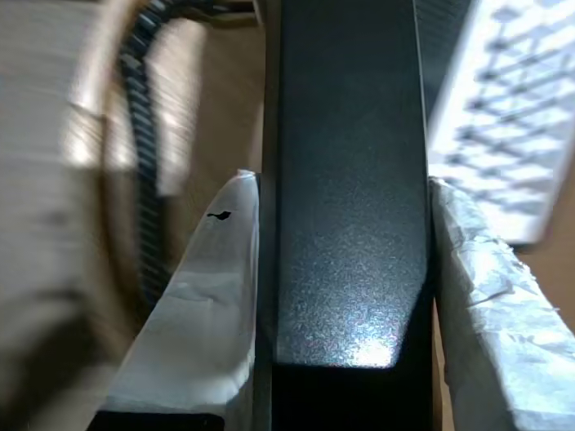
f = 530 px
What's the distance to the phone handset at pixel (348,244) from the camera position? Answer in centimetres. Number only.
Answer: 9.6
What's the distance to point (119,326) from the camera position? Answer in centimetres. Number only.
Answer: 25.4
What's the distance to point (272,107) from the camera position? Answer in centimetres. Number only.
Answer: 10.6
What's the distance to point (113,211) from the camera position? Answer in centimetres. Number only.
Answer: 25.0
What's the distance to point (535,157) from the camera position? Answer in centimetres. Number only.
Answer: 29.2
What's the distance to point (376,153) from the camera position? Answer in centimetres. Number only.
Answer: 10.2
